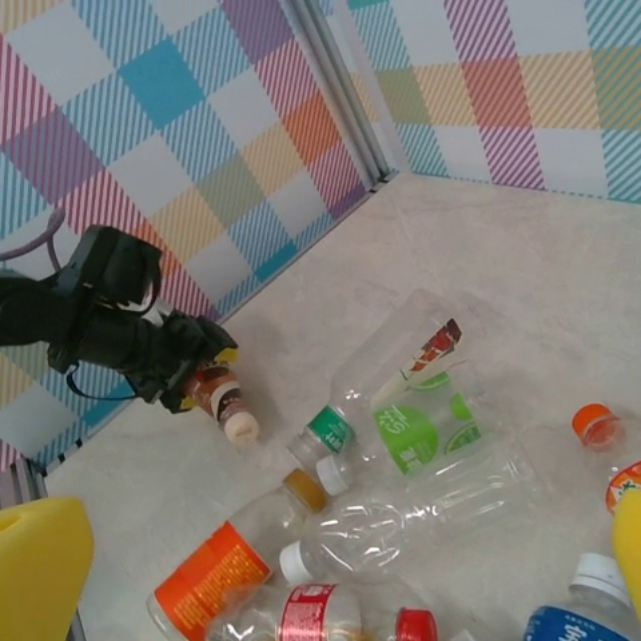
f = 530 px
Operator: gripper left or right of the orange cap @ column 307, row 488? Return JSON.
Robot: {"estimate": "right"}
Operator: In the photo, does the slim bottle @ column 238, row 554 need to be moved right or left to come in line with the stationary gripper? Return JSON.
Robot: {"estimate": "right"}
